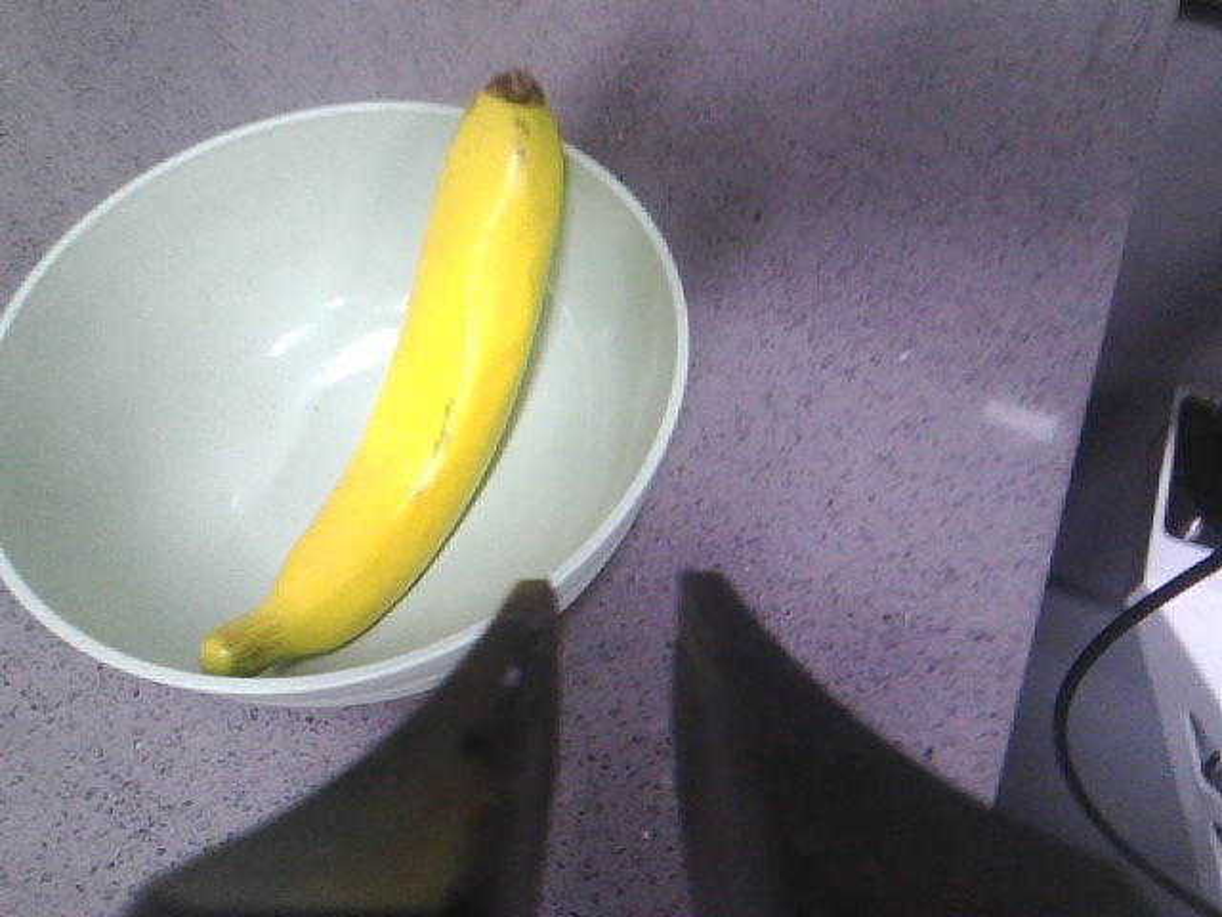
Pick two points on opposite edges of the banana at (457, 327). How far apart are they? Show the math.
Real size ≈ 17.5 cm
Opposite edges: (295, 657), (557, 126)
Size in the image = √((557 − 295)² + (657 − 126)²) = 592 px
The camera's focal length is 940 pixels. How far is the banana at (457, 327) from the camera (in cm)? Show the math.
Depth = focal length × real size ÷ size in the image = 940 × 17.5 ÷ 592 = 27.8 cm
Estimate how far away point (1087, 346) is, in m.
0.37
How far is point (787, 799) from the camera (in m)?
0.07
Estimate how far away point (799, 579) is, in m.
0.32
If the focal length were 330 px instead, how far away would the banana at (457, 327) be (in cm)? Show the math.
Depth = focal length × real size ÷ size in the image = 330 × 17.5 ÷ 592 = 9.8 cm
